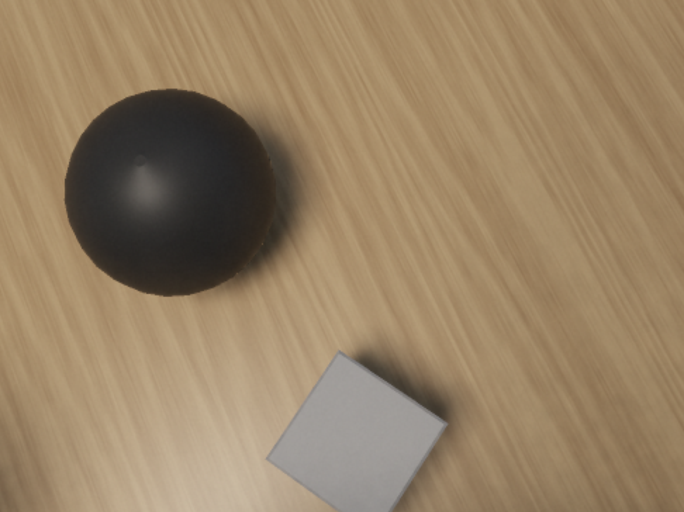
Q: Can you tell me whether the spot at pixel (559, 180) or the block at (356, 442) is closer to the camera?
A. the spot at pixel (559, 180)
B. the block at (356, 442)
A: B
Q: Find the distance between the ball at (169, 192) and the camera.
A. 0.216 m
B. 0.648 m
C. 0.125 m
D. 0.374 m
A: A
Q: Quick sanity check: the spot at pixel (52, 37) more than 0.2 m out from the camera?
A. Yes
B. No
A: A
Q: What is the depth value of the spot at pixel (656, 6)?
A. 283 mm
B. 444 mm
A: A
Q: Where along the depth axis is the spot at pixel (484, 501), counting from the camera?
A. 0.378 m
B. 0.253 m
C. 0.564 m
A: B
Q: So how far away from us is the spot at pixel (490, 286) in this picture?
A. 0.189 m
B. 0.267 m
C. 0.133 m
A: B
